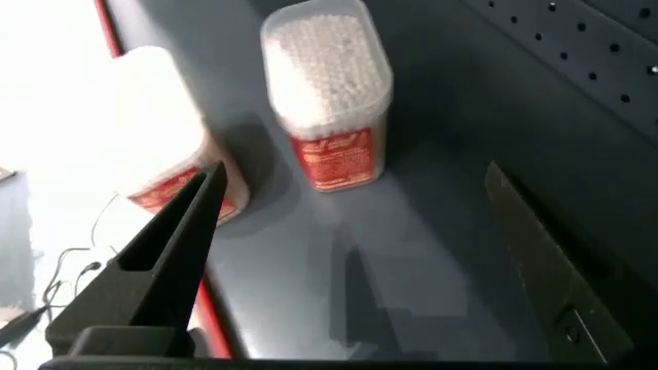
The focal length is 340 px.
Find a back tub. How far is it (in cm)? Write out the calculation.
Pixel: (329, 93)
Endpoints: (272, 108), (393, 78)
Apparent span = √((393 - 272)² + (108 - 78)²) = 125 px
Real span ≈ 6.6 cm
Distance = focal length · real span / apparent span = 340 · 6.6 / 125 = 18.0 cm
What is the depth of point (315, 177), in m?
0.22
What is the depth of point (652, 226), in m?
0.19
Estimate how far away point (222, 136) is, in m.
0.28
